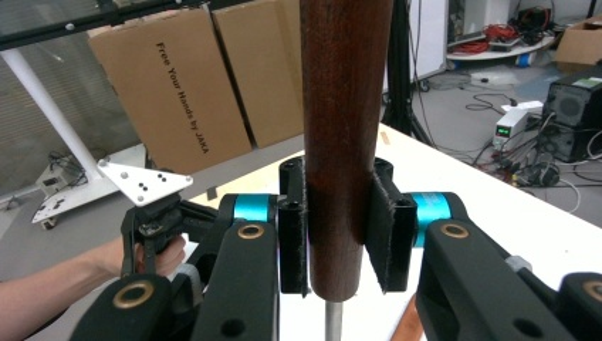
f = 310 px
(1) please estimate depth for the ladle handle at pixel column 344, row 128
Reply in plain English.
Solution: In this image, the depth of the ladle handle at pixel column 344, row 128 is roughly 0.08 m.
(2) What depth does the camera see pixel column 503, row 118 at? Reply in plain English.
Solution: The scene depth at pixel column 503, row 118 is 1.62 m.
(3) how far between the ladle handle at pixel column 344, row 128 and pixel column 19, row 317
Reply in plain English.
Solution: The actual distance between the ladle handle at pixel column 344, row 128 and pixel column 19, row 317 is close to 0.52 m.
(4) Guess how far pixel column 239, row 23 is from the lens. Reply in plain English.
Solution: By my estimate, pixel column 239, row 23 is 1.80 m from the camera.
